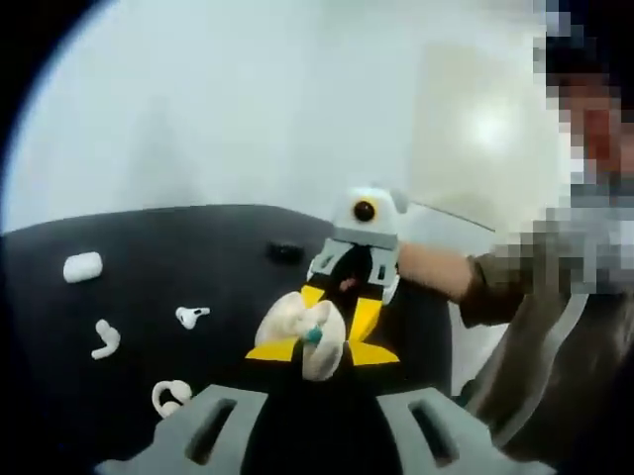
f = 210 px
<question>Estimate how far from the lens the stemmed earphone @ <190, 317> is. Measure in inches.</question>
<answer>I'd estimate 5.2 in.</answer>
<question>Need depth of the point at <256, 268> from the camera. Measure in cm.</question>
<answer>About 26.9 cm from the camera.</answer>
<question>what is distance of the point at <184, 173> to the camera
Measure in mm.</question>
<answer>It's 502 mm away.</answer>
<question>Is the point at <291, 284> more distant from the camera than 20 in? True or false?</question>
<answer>false</answer>
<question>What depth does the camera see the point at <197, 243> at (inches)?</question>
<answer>The point at <197, 243> sits about 11.7 in away.</answer>
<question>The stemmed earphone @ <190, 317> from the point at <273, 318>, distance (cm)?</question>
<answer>Around 6.8 cm, point to point.</answer>
